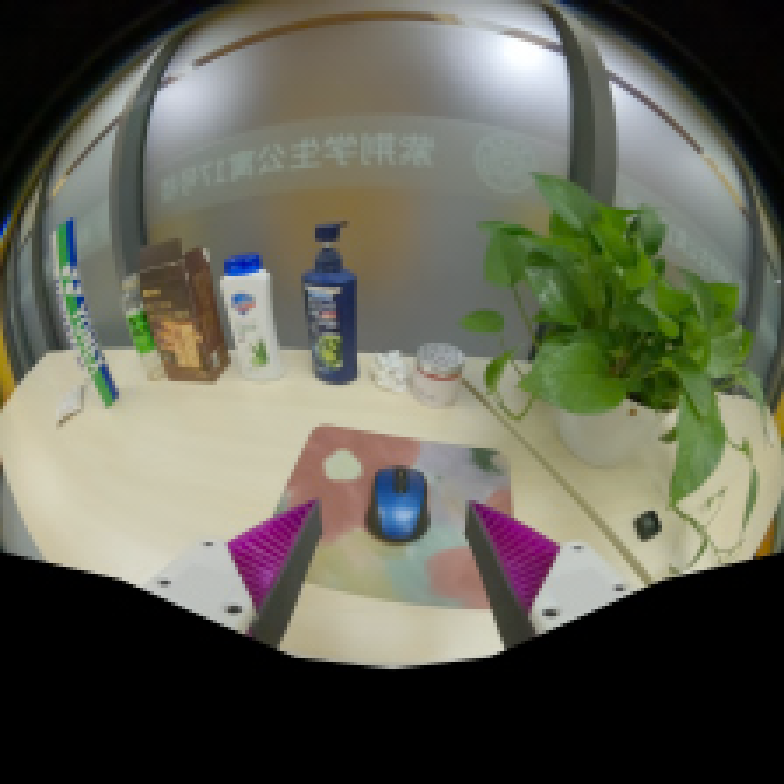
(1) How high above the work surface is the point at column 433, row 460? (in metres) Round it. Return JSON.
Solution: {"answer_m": 0.00}
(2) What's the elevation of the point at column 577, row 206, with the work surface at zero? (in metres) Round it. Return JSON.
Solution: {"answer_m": 0.31}
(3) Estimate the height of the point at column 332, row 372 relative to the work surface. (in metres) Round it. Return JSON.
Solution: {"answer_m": 0.03}
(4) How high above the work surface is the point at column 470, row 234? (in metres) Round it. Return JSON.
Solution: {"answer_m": 0.21}
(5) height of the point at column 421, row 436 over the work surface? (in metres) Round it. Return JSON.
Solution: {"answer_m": 0.00}
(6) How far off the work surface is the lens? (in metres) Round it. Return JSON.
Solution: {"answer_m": 0.29}
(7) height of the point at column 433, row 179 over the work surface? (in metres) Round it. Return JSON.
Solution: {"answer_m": 0.31}
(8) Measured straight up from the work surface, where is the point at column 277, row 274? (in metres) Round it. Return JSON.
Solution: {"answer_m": 0.12}
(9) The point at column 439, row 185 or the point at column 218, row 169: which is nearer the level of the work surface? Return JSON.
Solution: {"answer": "point at column 439, row 185"}
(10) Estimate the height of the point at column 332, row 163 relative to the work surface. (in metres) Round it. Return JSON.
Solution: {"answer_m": 0.34}
